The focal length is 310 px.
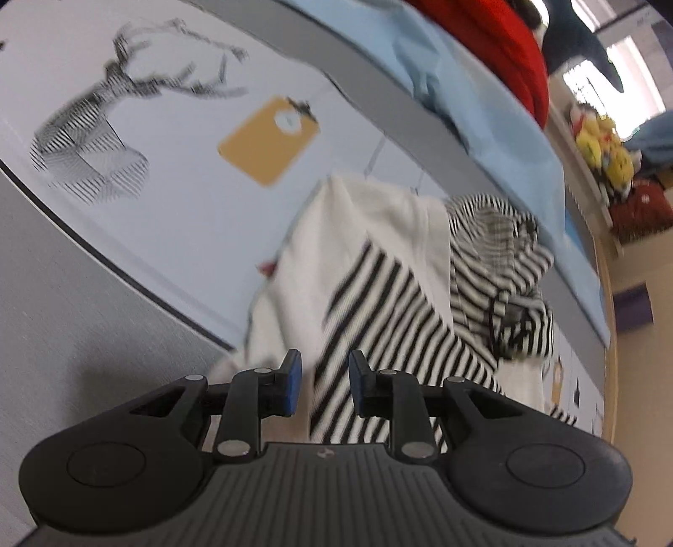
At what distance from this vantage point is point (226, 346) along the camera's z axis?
0.22 meters

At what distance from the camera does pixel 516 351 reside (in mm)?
357

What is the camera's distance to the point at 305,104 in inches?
14.02

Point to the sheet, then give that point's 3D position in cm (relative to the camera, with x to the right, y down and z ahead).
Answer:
(189,189), at (-12.1, -8.1, 24.6)

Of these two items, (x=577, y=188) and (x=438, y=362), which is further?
(x=577, y=188)

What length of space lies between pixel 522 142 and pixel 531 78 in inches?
5.81

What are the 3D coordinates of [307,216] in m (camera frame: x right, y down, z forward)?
(-0.020, -0.061, 0.285)

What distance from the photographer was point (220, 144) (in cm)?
27.5

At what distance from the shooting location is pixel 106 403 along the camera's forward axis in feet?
0.54

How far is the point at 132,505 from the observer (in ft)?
0.12

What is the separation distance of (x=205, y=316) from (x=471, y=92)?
0.58 metres

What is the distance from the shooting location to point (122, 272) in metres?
0.20

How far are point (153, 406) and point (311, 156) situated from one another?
309 millimetres

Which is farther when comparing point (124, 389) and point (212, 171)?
point (212, 171)

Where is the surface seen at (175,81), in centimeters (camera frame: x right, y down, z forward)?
(-17.4, -22.9, 27.1)

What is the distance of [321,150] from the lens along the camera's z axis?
1.110ft

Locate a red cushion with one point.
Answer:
(505, 46)

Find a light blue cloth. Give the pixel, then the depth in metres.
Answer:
[496,139], 0.508 metres

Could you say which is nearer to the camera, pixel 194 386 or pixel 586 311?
pixel 194 386

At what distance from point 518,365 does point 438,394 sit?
397 millimetres
